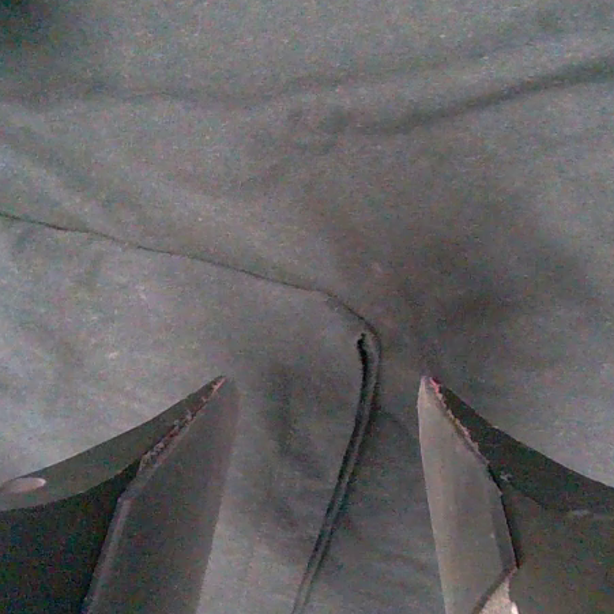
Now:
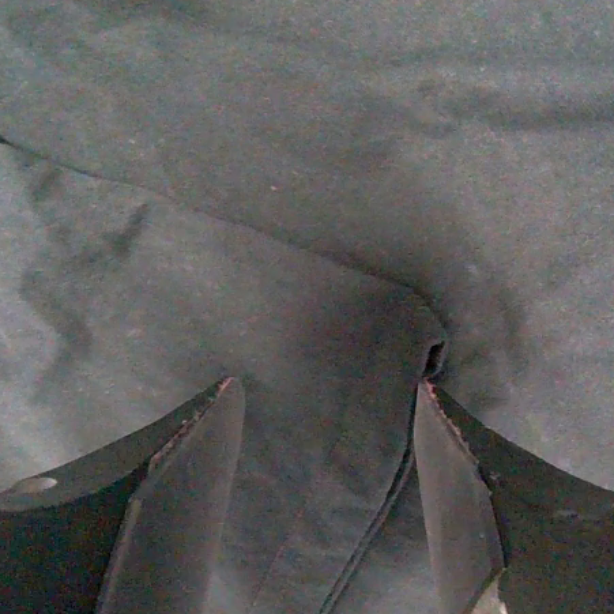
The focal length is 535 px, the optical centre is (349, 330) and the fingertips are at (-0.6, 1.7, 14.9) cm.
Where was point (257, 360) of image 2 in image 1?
[211, 368]
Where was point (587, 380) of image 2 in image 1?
[497, 355]
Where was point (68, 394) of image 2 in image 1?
[71, 409]
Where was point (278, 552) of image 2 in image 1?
[256, 537]
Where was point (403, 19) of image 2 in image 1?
[275, 58]
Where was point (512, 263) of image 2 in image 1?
[408, 256]
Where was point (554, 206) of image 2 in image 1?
[437, 198]
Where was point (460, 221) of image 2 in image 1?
[357, 225]
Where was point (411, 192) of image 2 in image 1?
[308, 206]
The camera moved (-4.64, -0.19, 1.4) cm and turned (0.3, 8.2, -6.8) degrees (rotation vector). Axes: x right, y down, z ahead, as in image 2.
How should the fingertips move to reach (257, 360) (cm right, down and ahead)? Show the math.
Same point in image 1: (211, 368)
Lens distortion: small
Without the rotation = (211, 368) rotated by (-0.3, -8.2, 6.8) degrees = (122, 351)
Parallax in x = 122 − 257 = -135 px
Pixels from centre = 122 − 349 = -227 px
Depth = (focal length × move right − pixels from centre × move ahead) / parallax = (535 × (-4.64) − (-227) × 1.4) / (-135) = (-2482.4 − (-317.8)) / (-135) = -2164.6 / (-135) = 16.0 cm
Right of the camera = (x − centre x) × depth / focal length = (257 − 349) × 16.0 / 535 = -2.8 cm
Down from the camera = (y − centre y) × depth / focal length = (360 − 330) × 16.0 / 535 = 0.9 cm
From the fingertips = (right, down, depth) − fingertips = (-2.8, 0.9, 16.0) − (-0.6, 1.7, 14.9) = (-2.2, -0.8, 1.1) cm
Between the fingers? maybe
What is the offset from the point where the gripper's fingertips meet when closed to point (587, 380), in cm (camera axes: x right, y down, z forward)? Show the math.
Same point in image 1: (497, 355)
Lens distortion: small
Without the rotation = (497, 355) rotated by (-0.3, -8.2, 6.8) degrees = (413, 369)
Parallax in x = 413 − 587 = -174 px
Pixels from centre = 413 − 349 = 64 px
Depth = (focal length × move right − pixels from centre × move ahead) / parallax = (535 × (-4.64) − 64 × 1.4) / (-174) = (-2482.4 − 89.6) / (-174) = -2572 / (-174) = 14.8 cm
Right of the camera = (x − centre x) × depth / focal length = (587 − 349) × 14.8 / 535 = 6.6 cm
Down from the camera = (y − centre y) × depth / focal length = (380 − 330) × 14.8 / 535 = 1.4 cm
From the fingertips = (right, down, depth) − fingertips = (6.6, 1.4, 14.8) − (-0.6, 1.7, 14.9) = (7.2, -0.3, -0.1) cm
Between the fingers? no
